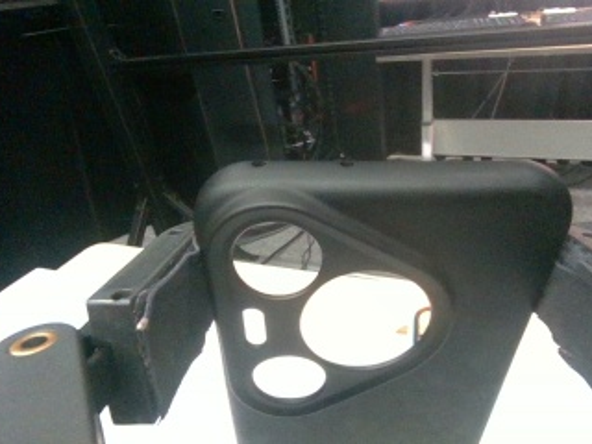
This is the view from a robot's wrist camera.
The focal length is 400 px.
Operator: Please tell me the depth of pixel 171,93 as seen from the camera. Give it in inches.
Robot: Its depth is about 56.1 in.
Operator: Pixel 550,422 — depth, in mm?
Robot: Depth: 297 mm.
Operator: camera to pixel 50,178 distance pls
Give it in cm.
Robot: Estimated at 132.8 cm.
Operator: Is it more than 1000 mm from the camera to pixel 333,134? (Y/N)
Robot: Y
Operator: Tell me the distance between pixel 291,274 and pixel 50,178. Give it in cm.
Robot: Looks like 111.1 cm.
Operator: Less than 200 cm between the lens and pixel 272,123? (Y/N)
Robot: Y
